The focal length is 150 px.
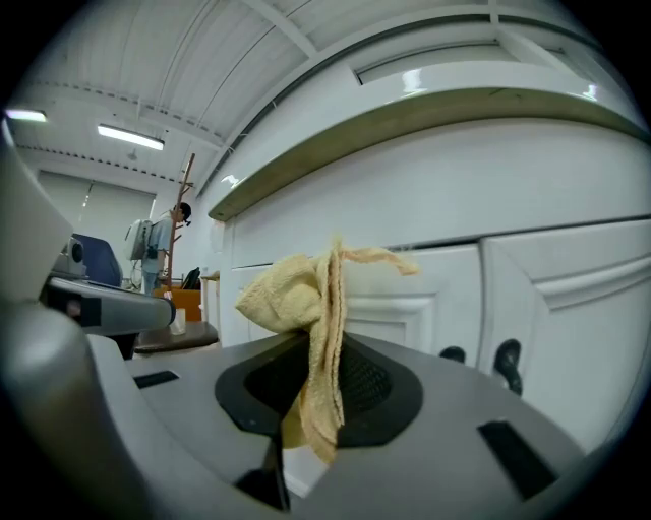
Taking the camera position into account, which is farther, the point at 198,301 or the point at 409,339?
the point at 198,301

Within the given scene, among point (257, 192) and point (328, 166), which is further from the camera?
point (257, 192)

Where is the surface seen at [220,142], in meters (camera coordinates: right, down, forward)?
(-1.778, -1.934, 1.923)

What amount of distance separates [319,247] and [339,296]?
2.12 inches

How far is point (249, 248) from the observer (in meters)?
0.200

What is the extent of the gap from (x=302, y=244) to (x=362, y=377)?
116mm

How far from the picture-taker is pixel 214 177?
8.201 feet

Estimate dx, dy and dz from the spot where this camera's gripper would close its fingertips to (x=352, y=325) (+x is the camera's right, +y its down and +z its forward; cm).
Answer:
(2.8, 0.0, 0.7)

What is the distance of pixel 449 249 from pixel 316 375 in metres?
0.124

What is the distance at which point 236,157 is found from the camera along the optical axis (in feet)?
5.959

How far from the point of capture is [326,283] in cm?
9.5

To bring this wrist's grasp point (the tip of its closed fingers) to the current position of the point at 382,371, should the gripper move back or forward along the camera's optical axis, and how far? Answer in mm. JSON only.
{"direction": "back", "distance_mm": 48}

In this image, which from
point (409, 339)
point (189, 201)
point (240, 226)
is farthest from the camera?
point (189, 201)

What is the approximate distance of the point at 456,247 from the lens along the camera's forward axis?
0.078m

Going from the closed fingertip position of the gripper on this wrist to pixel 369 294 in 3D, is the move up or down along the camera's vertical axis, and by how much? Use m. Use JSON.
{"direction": "up", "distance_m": 0.027}

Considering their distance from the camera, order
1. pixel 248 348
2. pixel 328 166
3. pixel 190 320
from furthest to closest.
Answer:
pixel 190 320 > pixel 328 166 > pixel 248 348

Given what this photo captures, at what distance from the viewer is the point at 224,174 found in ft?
6.652

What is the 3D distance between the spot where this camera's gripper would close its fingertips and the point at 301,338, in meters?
0.016

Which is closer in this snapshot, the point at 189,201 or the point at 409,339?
the point at 409,339

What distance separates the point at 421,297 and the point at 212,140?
3.251 meters

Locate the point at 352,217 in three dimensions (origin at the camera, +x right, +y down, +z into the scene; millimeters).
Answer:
(21, -31, 119)

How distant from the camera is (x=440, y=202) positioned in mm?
84

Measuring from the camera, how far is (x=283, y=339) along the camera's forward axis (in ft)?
0.289

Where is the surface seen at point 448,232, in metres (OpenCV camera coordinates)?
(0.077, -0.016, 0.081)

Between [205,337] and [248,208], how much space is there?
571 millimetres

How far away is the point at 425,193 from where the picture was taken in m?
0.090

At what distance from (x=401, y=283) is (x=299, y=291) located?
0.068 metres
